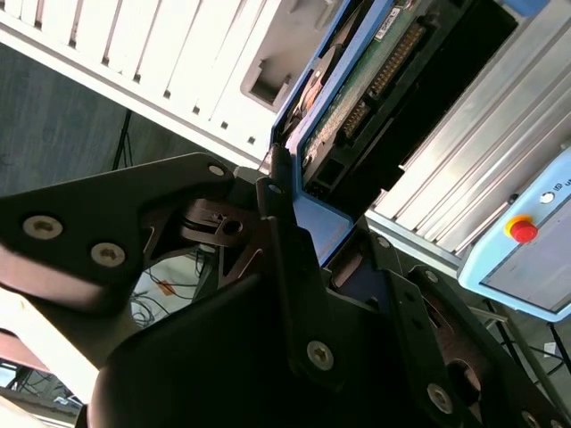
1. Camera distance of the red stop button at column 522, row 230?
455 millimeters
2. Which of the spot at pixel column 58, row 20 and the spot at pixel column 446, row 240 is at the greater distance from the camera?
the spot at pixel column 446, row 240
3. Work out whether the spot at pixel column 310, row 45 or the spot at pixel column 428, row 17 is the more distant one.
the spot at pixel column 310, row 45
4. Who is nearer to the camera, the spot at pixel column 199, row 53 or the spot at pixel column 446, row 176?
the spot at pixel column 199, row 53
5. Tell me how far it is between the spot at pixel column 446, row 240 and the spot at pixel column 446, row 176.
110 millimeters
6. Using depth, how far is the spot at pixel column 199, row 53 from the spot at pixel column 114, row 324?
409 millimeters
